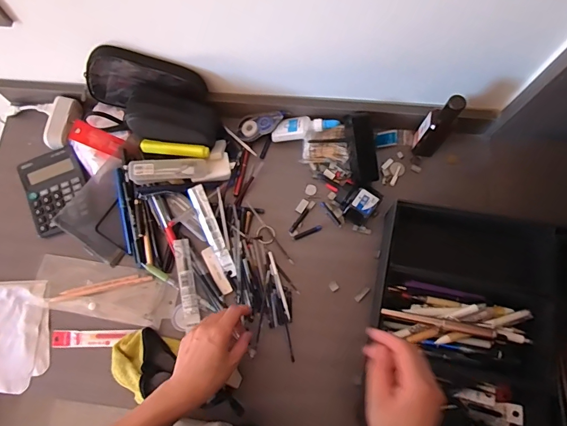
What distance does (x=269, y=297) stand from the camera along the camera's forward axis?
61.0cm

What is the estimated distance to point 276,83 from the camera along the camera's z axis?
0.657 meters

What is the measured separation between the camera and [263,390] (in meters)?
0.592

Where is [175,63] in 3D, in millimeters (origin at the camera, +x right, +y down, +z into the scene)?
(-167, -230, 611)

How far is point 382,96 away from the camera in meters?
0.644

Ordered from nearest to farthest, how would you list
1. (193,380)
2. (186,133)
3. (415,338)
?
(193,380)
(415,338)
(186,133)

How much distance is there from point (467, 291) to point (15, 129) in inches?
31.08

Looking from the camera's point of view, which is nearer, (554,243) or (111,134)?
(554,243)

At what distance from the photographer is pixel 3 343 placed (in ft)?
1.969

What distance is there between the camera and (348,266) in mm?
634

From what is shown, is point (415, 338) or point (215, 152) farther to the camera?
point (215, 152)

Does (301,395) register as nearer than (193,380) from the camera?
No

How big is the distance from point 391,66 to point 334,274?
0.326 meters

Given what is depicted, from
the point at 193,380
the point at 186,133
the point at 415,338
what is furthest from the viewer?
the point at 186,133

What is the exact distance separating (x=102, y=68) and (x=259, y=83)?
0.794 ft

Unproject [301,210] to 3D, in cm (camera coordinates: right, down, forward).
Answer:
(2.8, -0.5, 65.4)

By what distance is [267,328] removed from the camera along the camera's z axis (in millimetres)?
608

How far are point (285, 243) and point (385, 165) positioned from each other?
0.210 meters

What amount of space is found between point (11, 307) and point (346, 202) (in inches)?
22.03

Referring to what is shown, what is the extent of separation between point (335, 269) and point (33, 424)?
1.257 metres

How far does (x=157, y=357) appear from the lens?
567 millimetres

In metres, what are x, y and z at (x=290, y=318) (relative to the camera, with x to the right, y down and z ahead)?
(0.009, 0.159, 0.613)

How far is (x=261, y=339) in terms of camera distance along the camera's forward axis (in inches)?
23.90
